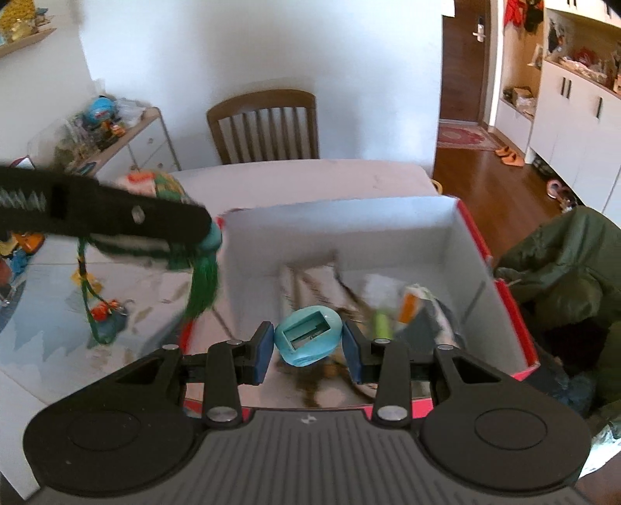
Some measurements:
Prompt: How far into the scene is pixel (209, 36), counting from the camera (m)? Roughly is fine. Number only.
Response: 0.89

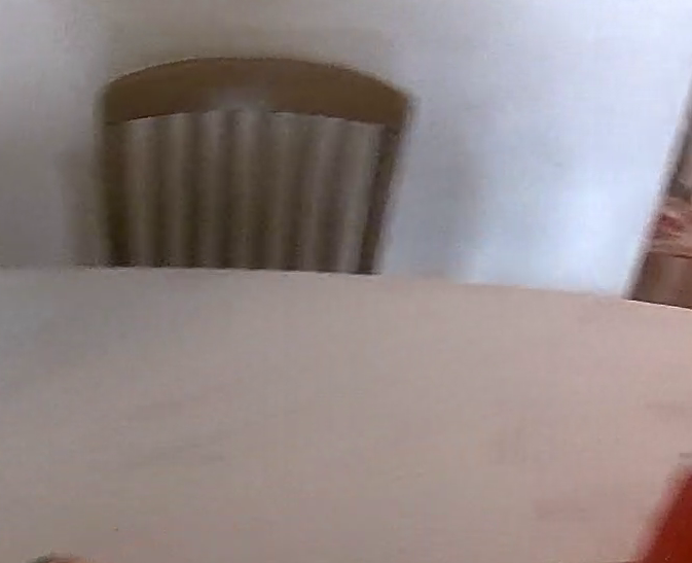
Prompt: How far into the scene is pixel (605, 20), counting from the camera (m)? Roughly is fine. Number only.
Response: 1.20

